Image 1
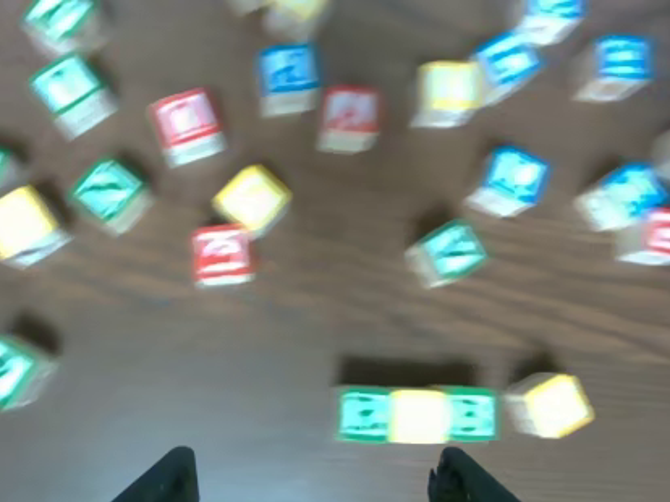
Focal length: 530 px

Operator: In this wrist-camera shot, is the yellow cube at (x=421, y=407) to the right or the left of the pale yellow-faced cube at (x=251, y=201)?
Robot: Right
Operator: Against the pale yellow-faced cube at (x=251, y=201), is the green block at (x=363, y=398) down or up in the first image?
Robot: Down
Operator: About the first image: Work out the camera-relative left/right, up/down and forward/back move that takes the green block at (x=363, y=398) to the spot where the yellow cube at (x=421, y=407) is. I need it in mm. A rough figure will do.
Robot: Right 34 mm, down 5 mm and forward 3 mm
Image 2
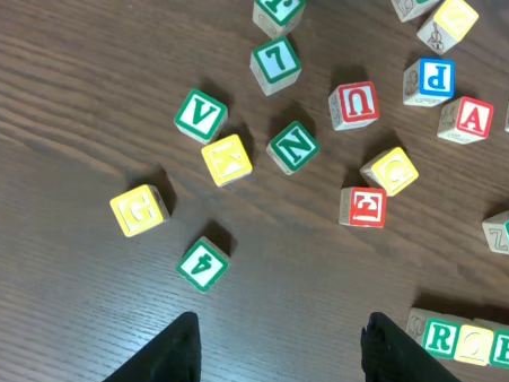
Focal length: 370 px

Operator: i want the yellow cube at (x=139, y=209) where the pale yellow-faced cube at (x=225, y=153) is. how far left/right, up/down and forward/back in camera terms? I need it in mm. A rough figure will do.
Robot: Right 62 mm, up 42 mm and forward 8 mm
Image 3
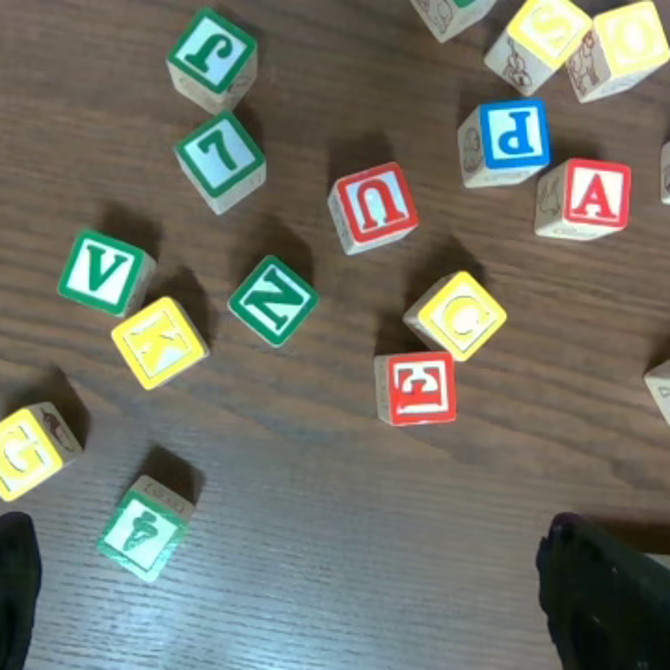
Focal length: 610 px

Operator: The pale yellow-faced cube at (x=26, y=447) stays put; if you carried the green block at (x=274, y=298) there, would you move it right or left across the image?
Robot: Left
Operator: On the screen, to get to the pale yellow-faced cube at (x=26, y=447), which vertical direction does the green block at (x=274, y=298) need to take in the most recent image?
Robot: Down
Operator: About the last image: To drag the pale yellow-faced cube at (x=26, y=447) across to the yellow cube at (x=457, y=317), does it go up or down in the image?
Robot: Up
